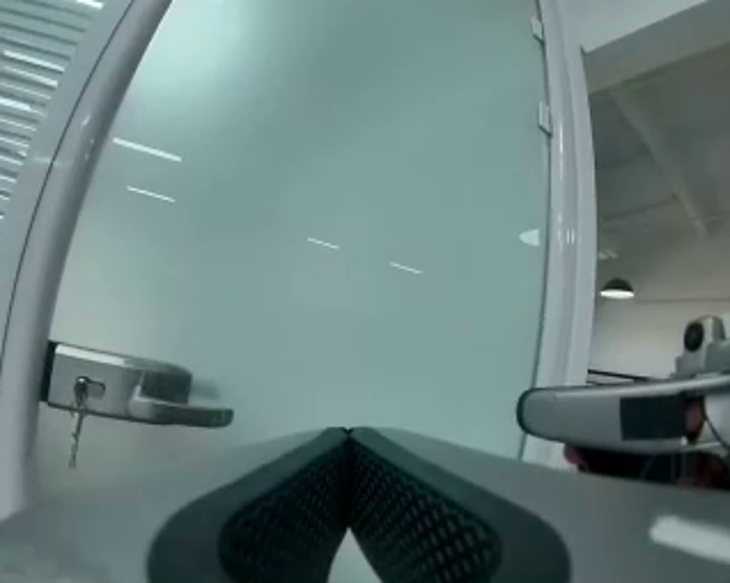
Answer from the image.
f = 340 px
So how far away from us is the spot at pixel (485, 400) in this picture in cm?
Looks like 67.2 cm.
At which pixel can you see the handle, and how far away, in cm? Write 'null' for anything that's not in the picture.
(136, 393), 33.9 cm
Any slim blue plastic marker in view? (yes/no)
no
